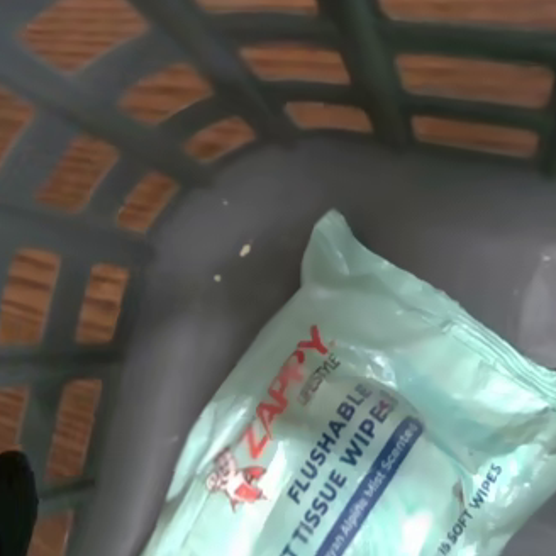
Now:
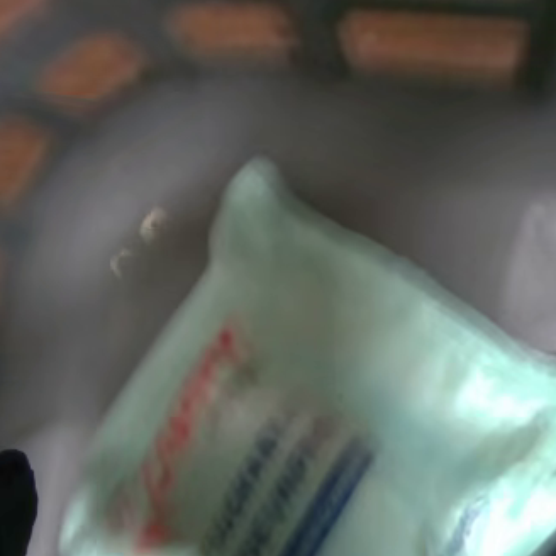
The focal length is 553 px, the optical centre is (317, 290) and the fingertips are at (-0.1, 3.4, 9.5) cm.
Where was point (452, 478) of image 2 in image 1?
[477, 454]
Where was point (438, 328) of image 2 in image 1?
[467, 344]
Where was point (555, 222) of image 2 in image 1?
out of view
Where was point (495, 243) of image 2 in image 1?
[513, 280]
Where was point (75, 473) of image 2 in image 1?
[188, 431]
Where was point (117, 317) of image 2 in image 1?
[217, 321]
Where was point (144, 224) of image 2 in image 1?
[243, 249]
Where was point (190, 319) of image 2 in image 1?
[287, 321]
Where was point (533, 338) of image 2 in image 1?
[539, 355]
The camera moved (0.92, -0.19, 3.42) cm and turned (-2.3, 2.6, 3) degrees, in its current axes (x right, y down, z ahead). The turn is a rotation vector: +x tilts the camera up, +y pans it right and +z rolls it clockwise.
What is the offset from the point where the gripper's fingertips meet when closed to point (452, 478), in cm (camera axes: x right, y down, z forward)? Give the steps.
In image 1: (477, 454)
Lens distortion: small
Corrected for the turn = (477, 454) rotated by (2.3, -2.6, -3) degrees = (456, 421)
Parallax in y = 421 - 478 = -57 px
Pixels from centre = 421 - 290 = 131 px
Depth = (focal length · move down - pixels from centre · move ahead) / parallax = (553 · (-0.19) - 131 · 3.42) / (-57) = (-105.07 - 448.02) / (-57) = -553.09 / (-57) = 9.7 cm
Right of the camera = (x - centre x) · depth / focal length = (452 - 317) · 9.7 / 553 = 2.4 cm
Down from the camera = (y - centre y) · depth / focal length = (478 - 290) · 9.7 / 553 = 3.3 cm
From the fingertips = (right, down, depth) - fingertips = (2.4, 3.3, 9.7) - (-0.1, 3.4, 9.5) = (2.5, -0.1, 0.2) cm
Between the fingers? maybe
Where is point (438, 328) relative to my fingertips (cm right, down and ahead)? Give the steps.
In image 1: (467, 344)
Lens distortion: small, but the point shifts too little to triangulate reliably
Estimated depth ≈ 9.8 cm
Right of the camera = (x - centre x) · depth / focal length = (438 - 317) · 9.8 / 553 = 2.1 cm
Down from the camera = (y - centre y) · depth / focal length = (328 - 290) · 9.8 / 553 = 0.7 cm
From the fingertips = (right, down, depth) - fingertips = (2.1, 0.7, 9.8) - (-0.1, 3.4, 9.5) = (2.2, -2.7, 0.3) cm
Between the fingers? no
